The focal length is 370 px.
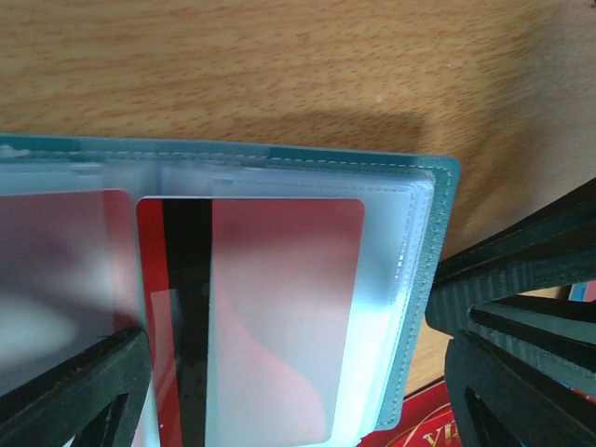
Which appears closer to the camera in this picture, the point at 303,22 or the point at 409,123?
the point at 303,22

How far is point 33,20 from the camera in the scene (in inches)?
2.77

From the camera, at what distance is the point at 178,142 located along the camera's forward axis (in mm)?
87

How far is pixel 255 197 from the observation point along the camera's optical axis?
0.089 meters

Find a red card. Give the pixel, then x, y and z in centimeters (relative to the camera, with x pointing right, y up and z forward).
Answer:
[279, 317], at (-0.4, -2.7, 10.3)

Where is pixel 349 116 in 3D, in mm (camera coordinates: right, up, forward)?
(16, 30, 104)

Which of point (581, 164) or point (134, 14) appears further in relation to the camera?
point (581, 164)

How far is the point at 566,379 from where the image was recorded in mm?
108

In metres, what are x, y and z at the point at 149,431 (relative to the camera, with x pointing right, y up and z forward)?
(-0.042, -0.060, 0.103)

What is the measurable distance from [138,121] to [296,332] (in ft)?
0.231

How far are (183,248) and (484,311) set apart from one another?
0.101 m

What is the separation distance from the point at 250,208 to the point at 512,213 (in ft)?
0.383

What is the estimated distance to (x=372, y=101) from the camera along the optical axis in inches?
4.15

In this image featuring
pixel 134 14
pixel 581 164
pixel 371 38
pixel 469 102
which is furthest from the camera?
pixel 581 164

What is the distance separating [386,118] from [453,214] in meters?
0.050

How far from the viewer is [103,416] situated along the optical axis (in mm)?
82

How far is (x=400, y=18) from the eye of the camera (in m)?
0.099

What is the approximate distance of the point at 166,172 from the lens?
0.081 m
